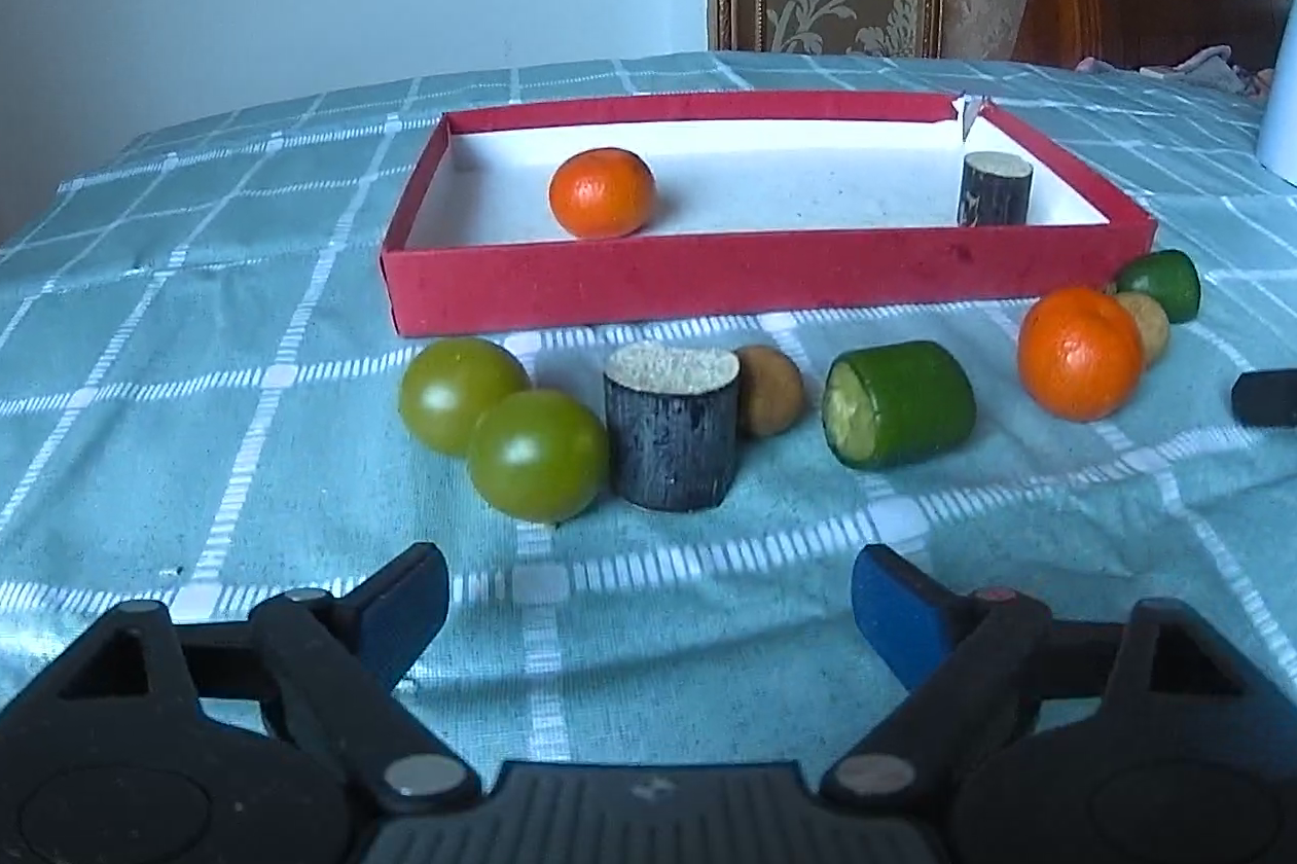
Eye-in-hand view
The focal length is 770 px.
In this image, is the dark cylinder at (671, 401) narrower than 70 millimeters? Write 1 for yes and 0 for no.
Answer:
1
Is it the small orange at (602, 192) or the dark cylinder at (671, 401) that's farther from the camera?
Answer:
the small orange
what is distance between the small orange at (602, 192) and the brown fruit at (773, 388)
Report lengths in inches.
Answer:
approximately 5 inches
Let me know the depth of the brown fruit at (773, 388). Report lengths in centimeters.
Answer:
approximately 21 centimeters
